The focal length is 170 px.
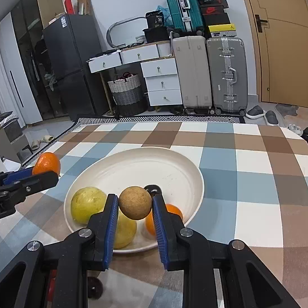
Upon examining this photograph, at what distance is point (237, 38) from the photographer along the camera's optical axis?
3.484ft

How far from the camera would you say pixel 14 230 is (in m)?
0.200

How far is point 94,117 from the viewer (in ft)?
6.350

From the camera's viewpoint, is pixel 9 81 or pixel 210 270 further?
pixel 9 81

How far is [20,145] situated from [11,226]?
61.92 inches

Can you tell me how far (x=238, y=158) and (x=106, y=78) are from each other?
1937 millimetres

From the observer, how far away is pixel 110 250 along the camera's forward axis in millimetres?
70

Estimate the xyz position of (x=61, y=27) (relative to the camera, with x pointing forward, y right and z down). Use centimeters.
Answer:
(132.4, -98.0, -144.8)

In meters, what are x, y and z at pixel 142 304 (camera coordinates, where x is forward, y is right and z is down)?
(0.116, -0.006, 0.142)

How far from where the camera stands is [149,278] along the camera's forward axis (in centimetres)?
14.1

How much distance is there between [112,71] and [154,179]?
6.692 feet

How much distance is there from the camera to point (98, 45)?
5.810ft

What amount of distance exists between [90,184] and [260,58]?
205.4 cm

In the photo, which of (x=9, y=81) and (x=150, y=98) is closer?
(x=150, y=98)

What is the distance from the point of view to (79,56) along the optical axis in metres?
1.545

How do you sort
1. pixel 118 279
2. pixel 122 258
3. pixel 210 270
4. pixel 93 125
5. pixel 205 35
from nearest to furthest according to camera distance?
pixel 210 270
pixel 118 279
pixel 122 258
pixel 93 125
pixel 205 35

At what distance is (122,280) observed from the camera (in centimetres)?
14.0

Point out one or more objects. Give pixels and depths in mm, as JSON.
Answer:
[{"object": "dark fruit", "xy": [95, 286], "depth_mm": 119}, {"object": "small round brown fruit", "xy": [135, 202], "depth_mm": 111}]
